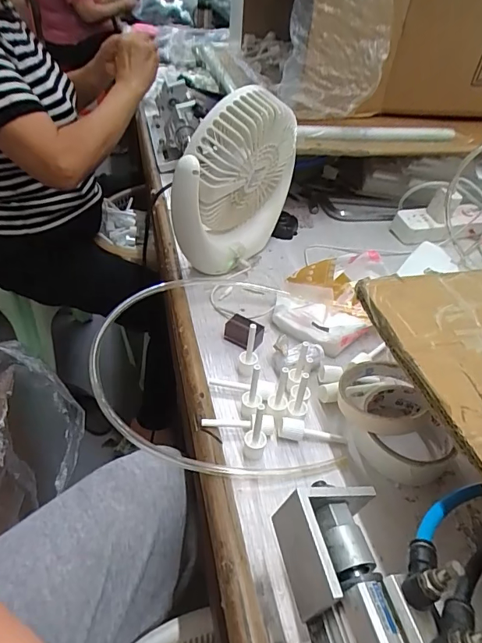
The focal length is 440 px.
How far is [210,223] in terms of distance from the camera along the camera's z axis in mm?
536

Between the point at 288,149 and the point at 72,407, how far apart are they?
23.68 inches

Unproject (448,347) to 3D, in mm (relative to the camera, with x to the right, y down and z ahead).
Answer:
(146, 18, 308)

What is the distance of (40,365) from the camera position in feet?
2.632

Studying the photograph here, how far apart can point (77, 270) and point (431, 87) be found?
76.9 cm

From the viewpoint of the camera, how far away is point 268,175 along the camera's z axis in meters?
0.551

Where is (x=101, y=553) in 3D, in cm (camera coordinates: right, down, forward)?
(-11.7, 19.5, 36.7)

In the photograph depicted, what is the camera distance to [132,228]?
3.164 feet

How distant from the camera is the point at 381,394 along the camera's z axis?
0.424 metres

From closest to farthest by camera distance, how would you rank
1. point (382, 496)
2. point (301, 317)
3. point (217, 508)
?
point (217, 508) → point (382, 496) → point (301, 317)

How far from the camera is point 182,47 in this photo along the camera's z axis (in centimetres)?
128.6

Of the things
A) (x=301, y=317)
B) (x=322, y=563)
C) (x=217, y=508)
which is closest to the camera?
(x=322, y=563)

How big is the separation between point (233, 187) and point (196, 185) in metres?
0.053

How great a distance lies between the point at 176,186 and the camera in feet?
1.549

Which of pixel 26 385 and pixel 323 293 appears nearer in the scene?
pixel 323 293

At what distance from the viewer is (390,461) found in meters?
0.374

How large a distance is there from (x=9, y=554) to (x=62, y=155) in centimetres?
53.5

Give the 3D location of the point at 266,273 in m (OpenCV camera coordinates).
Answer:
(0.035, -0.066, 0.601)

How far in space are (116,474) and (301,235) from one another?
0.438 meters

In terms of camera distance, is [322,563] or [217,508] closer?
[322,563]

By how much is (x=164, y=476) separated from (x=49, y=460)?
2.109 ft

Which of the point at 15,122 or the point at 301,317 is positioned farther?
the point at 15,122

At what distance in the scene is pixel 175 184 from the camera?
1.545ft
